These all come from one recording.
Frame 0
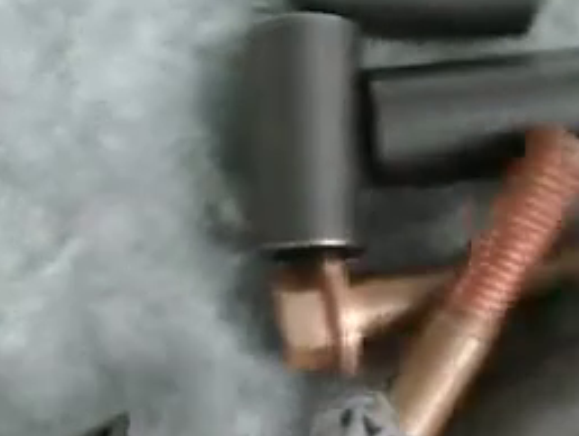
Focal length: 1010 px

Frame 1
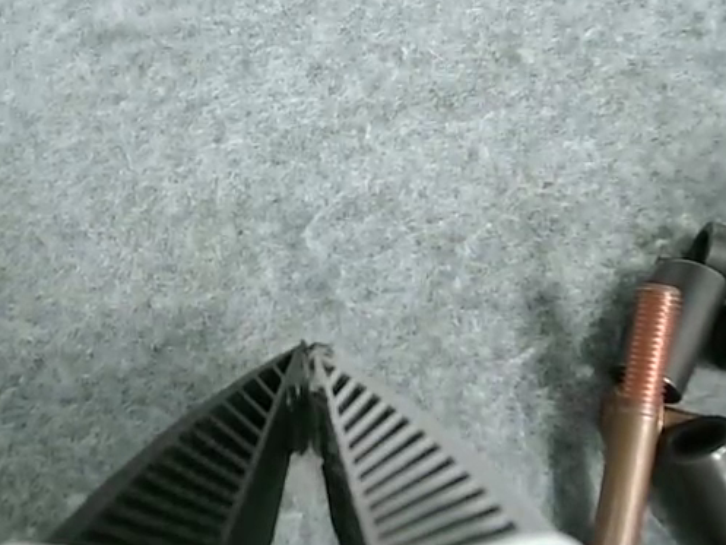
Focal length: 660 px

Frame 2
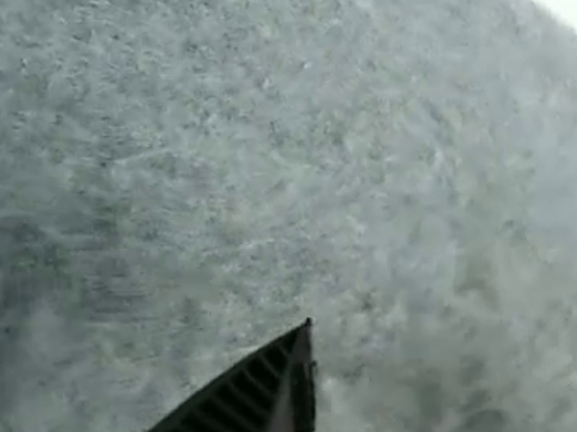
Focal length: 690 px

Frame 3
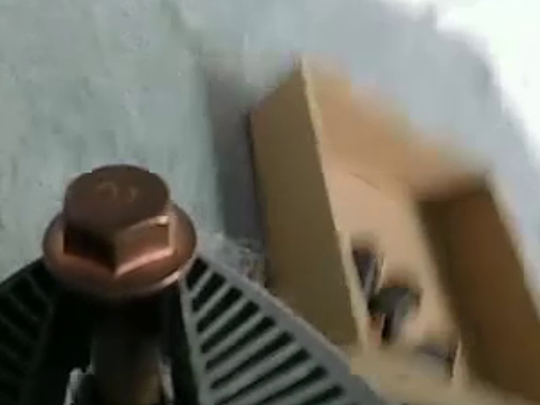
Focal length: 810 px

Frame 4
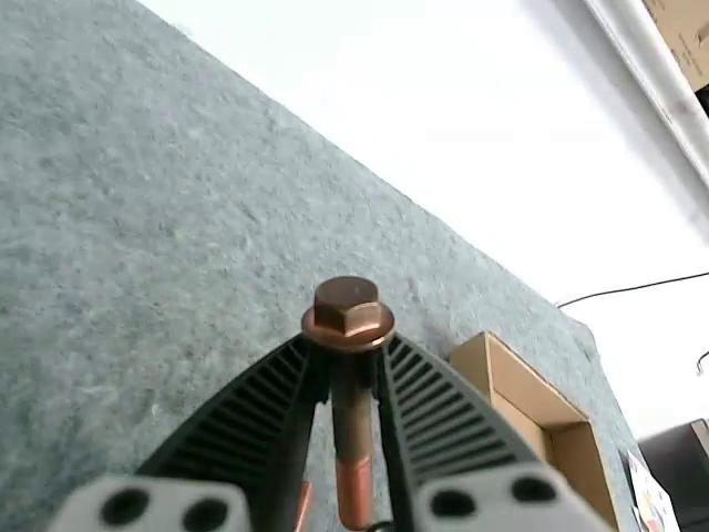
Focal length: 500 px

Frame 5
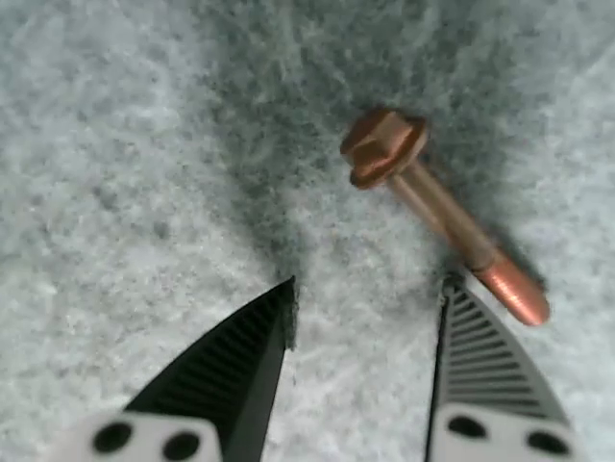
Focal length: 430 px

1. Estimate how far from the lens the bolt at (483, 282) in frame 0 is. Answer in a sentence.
It's about 14.2 centimetres away.
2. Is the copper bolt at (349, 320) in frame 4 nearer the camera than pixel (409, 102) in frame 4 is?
Yes
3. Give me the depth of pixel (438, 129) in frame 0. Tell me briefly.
Estimated at 14.9 centimetres.
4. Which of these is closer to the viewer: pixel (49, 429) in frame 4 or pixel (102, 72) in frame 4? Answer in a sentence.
Pretty sure it's pixel (49, 429) in frame 4.
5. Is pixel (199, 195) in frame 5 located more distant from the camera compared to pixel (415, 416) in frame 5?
No
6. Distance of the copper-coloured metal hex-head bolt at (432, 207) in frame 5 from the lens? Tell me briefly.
11.0 centimetres.
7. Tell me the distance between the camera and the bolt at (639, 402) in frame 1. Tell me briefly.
About 15.6 centimetres.
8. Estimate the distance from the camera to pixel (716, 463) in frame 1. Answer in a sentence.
That's 15.2 centimetres.
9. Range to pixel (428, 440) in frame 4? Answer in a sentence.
I'd say 8.6 centimetres.
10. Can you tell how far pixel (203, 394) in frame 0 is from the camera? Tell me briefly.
Looks like 15.4 centimetres.
